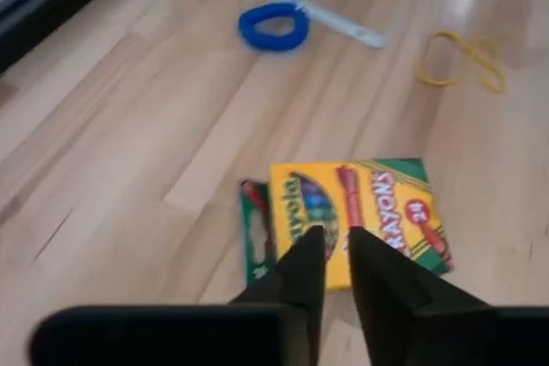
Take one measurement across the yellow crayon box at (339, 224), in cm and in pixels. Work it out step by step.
True size: about 9.8 cm
Edge pixels: (274, 227), (439, 220)
Size in pixels = sqrt((439 - 274)^2 + (227 - 220)^2) = 165 px
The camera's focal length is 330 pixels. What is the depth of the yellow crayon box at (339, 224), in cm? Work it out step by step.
Distance = focal length * true size / size in pixels = 330 * 9.8 / 165 = 19.6 cm
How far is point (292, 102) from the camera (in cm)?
24.1
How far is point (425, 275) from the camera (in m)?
0.07
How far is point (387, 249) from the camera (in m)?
0.09
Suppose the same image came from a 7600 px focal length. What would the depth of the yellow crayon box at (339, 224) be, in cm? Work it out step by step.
Distance = focal length * true size / size in pixels = 7600 * 9.8 / 165 = 451.4 cm
